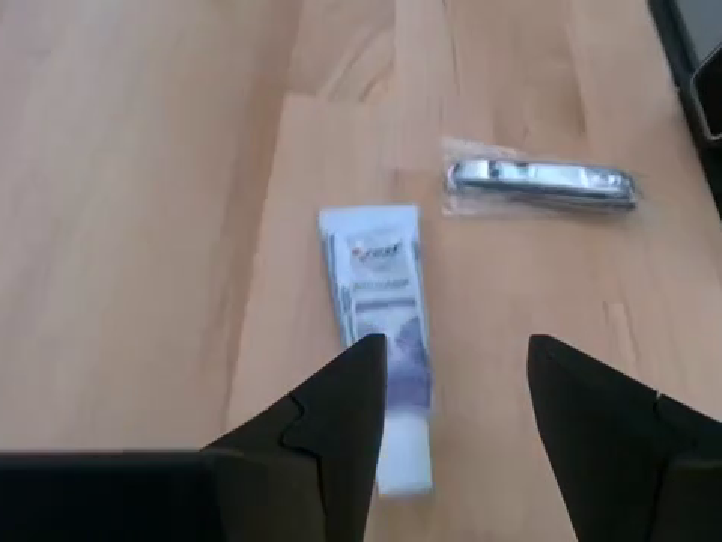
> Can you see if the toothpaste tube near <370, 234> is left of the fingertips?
yes
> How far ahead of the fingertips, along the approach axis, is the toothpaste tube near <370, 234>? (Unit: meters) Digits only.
0.076
